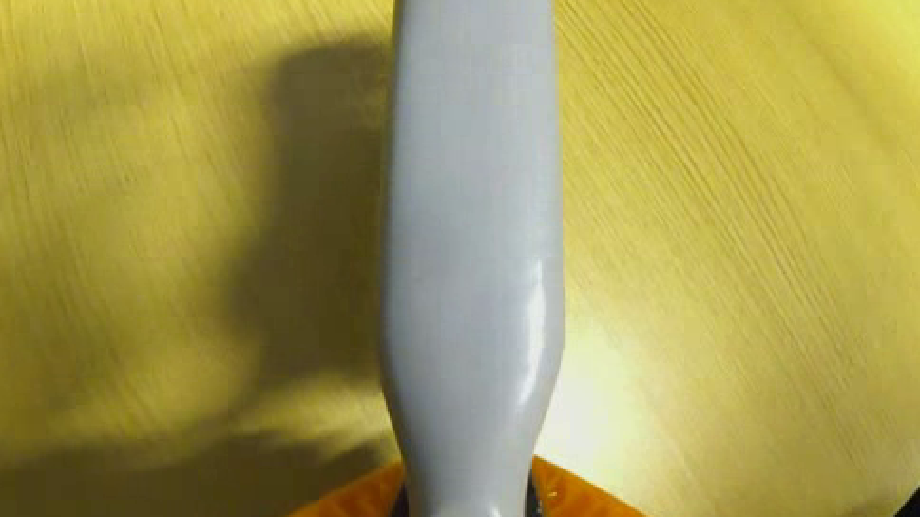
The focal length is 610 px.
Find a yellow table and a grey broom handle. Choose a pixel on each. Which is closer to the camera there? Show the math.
Yellow table: at (16, 162), depth ~ 14.6 cm
Grey broom handle: at (472, 200), depth ~ 9.5 cm
Depths: 9.5 < 14.6
Closer to the camera: grey broom handle
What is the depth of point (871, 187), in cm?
20.1
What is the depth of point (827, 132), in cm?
20.4
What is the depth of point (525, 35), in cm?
10.7
